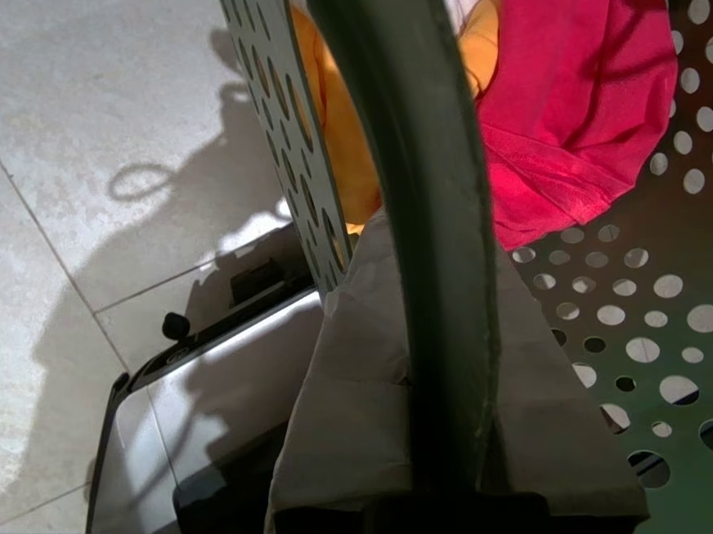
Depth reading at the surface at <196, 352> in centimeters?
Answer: 47cm
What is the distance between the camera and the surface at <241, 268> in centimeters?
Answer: 71cm
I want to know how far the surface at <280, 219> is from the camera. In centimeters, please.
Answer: 71cm
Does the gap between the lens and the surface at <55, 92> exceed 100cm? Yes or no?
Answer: no
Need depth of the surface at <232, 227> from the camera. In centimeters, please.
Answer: 70cm
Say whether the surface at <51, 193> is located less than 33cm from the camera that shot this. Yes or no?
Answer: no
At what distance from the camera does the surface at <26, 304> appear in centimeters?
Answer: 68cm
